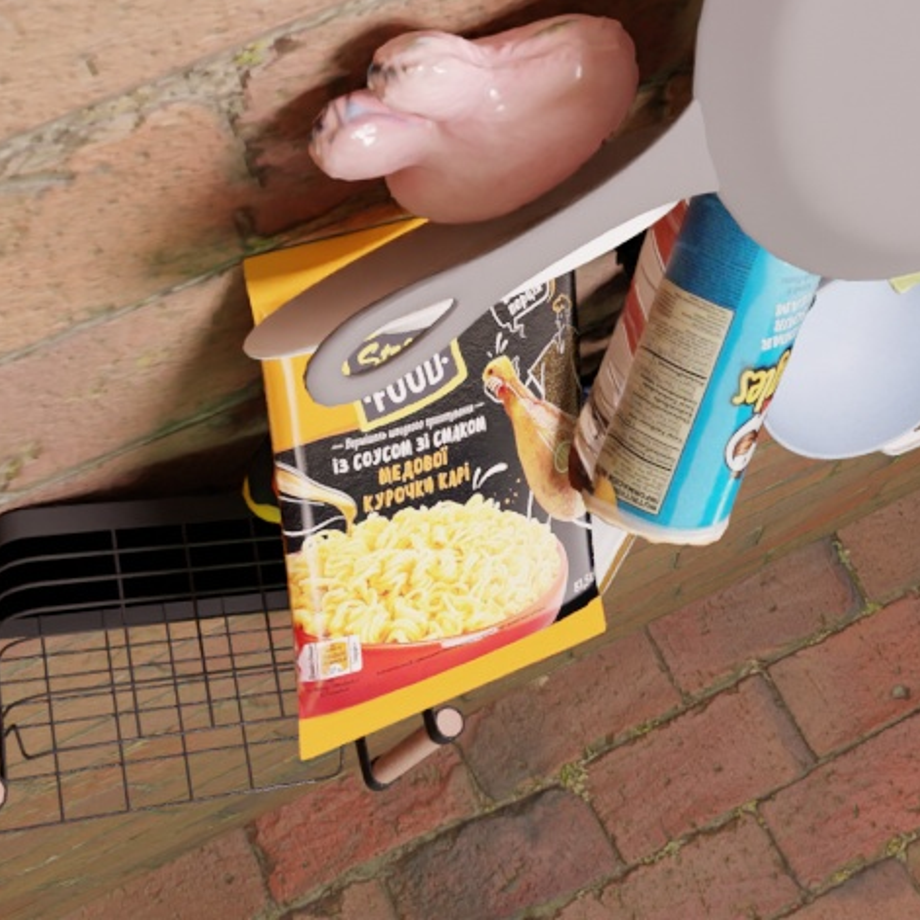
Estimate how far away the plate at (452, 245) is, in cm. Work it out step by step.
Opposite edges: (252, 358), (707, 152)
Actual size ≈ 17.9 cm
Apparent size = √((707 − 252)² + (358 − 152)²) = 499 px
Focal length ≈ 1790 px
Depth = focal length × actual size / apparent size = 1790 × 17.9 / 499 = 64.2 cm
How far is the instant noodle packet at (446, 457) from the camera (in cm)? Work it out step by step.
Opposite edges: (398, 222), (453, 699)
Actual size ≈ 20.7 cm
Apparent size = √((453 − 398)² + (699 − 222)²) = 480 px
Depth = focal length × actual size / apparent size = 1790 × 20.7 / 480 = 77.2 cm
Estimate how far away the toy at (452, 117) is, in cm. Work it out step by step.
Opposite edges: (310, 141), (632, 107)
Actual size ≈ 11.0 cm
Apparent size = √((632 − 310)² + (141 − 107)²) = 324 px
Depth = focal length × actual size / apparent size = 1790 × 11.0 / 324 = 60.8 cm
